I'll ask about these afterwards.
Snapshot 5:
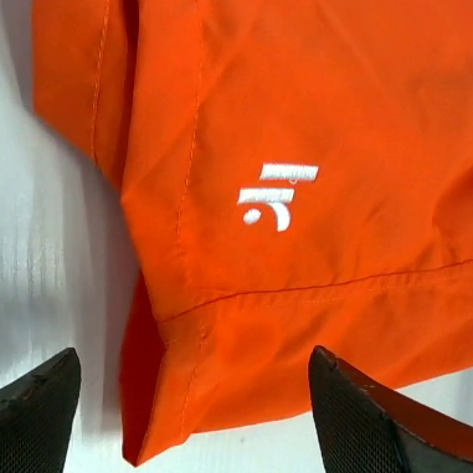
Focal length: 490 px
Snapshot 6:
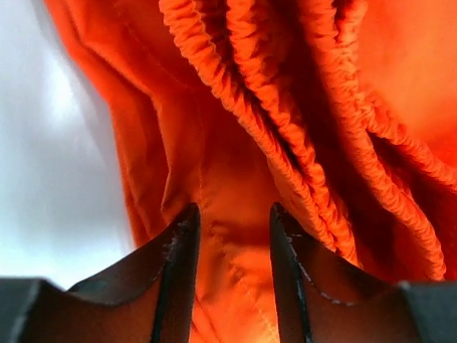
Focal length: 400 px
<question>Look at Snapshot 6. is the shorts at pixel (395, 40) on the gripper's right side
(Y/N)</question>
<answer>Y.</answer>
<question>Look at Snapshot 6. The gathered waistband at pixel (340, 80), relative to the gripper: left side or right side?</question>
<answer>That's right.</answer>
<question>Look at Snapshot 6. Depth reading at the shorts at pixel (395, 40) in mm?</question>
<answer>152 millimetres or so.</answer>
